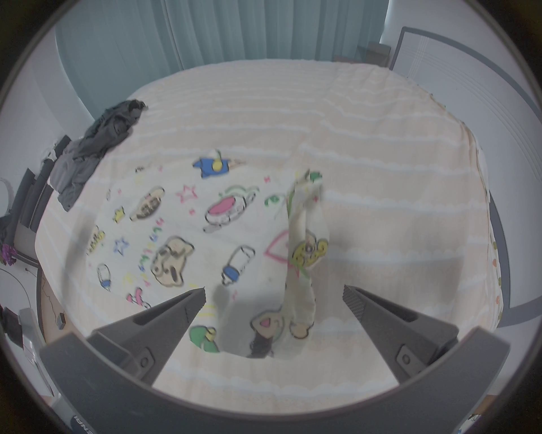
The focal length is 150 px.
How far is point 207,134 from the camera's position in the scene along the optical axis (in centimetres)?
25.1

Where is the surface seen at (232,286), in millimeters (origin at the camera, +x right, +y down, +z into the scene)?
(-29, 54, 106)

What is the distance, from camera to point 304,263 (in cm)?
13.4

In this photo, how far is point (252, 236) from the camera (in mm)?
127

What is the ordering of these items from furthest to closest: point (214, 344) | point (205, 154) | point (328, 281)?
point (205, 154), point (328, 281), point (214, 344)

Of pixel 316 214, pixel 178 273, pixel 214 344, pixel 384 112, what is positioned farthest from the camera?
pixel 384 112

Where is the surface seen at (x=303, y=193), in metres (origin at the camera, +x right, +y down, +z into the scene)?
(0.036, -0.026, 0.156)

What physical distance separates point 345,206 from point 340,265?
2.94 inches

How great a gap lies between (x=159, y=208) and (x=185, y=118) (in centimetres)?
30.0

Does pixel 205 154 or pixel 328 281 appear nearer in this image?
pixel 328 281

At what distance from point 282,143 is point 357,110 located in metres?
0.234

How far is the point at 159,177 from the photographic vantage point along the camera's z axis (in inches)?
6.00

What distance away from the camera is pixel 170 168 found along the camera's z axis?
0.154 m

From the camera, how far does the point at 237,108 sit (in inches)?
11.68

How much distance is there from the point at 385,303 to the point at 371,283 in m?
0.102

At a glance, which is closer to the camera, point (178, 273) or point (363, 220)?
point (178, 273)

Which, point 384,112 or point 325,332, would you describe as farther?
point 384,112

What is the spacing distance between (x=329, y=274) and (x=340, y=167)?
0.155 meters

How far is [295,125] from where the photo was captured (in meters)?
0.253

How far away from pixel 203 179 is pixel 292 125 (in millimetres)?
203

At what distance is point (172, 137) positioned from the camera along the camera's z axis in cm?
26.1

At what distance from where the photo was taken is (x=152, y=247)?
0.120 m

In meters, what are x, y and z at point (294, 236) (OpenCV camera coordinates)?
(0.021, 0.017, 0.128)
